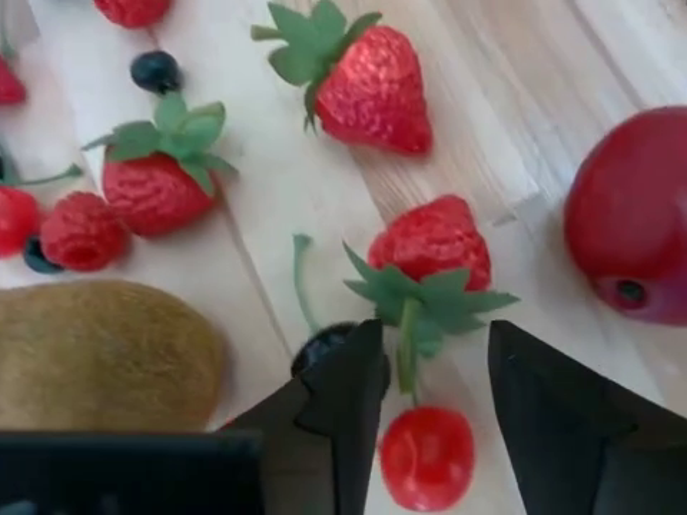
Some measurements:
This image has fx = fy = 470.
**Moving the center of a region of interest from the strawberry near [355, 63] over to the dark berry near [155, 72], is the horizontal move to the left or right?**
left

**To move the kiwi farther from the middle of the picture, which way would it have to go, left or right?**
left

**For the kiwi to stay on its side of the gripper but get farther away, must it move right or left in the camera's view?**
left

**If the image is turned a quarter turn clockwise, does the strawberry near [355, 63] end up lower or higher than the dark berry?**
lower

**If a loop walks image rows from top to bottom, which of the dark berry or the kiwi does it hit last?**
the kiwi

